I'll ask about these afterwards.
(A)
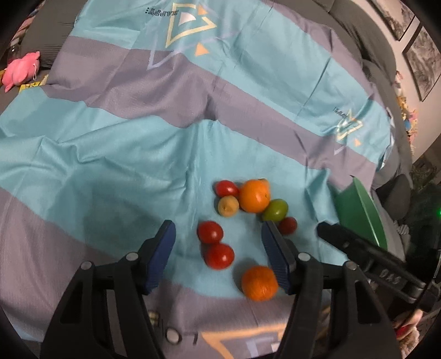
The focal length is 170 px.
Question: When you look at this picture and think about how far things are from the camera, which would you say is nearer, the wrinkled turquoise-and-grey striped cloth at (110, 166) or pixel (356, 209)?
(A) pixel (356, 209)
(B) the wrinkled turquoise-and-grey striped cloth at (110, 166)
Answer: B

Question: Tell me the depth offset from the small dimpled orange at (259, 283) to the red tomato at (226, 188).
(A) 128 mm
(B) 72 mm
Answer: B

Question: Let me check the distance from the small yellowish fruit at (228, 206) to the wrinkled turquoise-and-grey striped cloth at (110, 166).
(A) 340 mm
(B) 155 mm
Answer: B

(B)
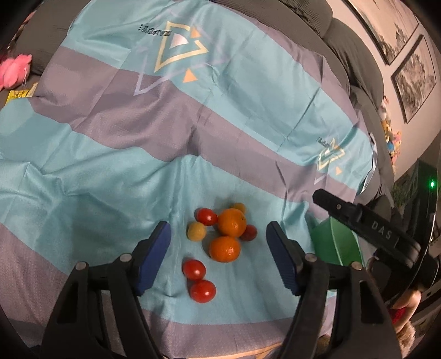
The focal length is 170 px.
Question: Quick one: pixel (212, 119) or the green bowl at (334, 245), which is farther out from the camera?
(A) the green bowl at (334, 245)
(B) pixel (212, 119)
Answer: B

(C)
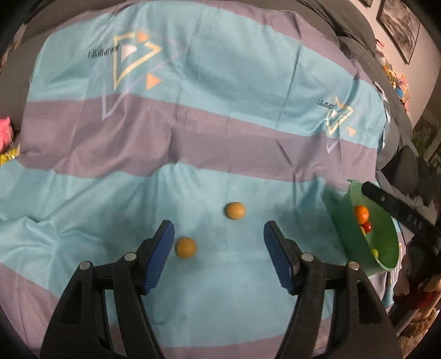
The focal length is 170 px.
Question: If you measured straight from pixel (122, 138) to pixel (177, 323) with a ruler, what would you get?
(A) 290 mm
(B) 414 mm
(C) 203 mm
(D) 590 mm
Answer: A

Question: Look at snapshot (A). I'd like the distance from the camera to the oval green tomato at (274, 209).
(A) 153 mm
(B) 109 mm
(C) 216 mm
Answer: C

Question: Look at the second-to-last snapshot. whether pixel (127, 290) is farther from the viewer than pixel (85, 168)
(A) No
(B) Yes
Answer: A

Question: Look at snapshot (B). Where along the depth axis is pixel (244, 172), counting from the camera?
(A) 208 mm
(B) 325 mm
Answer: B

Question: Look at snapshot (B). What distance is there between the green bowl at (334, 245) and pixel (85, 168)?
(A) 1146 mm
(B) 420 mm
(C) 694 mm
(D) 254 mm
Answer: B

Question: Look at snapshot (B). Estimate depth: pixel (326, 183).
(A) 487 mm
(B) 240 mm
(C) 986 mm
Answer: A

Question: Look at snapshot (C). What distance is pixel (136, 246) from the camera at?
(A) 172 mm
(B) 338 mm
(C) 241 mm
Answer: A

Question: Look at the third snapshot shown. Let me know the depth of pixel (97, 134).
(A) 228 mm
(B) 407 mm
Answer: A

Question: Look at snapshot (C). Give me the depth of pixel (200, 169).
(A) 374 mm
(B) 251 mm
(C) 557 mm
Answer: B

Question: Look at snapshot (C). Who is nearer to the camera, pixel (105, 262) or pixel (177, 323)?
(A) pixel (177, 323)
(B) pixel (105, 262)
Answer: A

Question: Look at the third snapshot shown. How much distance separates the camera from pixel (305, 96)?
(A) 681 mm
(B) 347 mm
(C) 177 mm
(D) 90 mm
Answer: B

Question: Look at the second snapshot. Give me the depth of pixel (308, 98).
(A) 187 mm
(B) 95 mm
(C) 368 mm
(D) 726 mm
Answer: C

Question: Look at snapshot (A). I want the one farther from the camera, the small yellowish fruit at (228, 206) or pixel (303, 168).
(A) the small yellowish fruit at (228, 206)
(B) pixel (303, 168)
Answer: B

